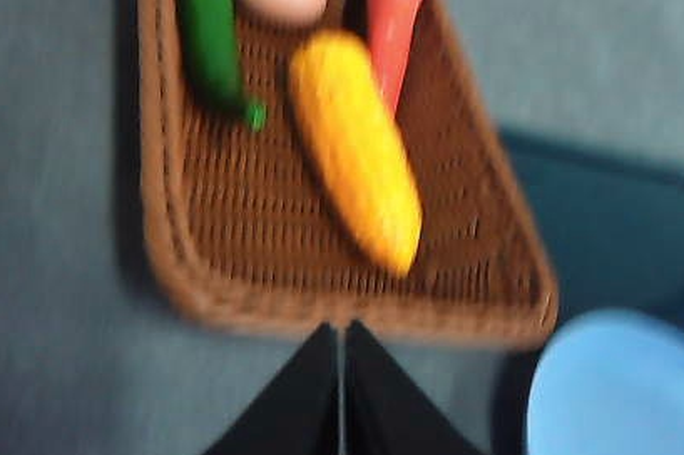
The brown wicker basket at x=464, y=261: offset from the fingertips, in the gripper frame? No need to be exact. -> Go 6 centimeters right, 12 centimeters down and 25 centimeters forward.
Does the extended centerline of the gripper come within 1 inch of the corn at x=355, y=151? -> No
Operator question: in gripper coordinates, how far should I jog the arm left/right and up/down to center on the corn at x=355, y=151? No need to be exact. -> The sideways and vertical offset from the gripper's axis to the corn at x=355, y=151 is 1 centimeter right and 6 centimeters down.
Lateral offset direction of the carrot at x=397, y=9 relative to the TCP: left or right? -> Right, judging by the image.
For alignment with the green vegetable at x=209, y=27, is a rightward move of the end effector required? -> No
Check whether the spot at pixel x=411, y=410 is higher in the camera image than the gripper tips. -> No.
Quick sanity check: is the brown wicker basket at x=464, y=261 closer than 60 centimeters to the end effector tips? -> Yes
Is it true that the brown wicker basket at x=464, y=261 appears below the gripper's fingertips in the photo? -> No.
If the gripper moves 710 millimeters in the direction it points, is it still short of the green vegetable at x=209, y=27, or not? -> No
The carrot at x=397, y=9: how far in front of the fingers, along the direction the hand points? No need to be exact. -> 36 centimeters more.
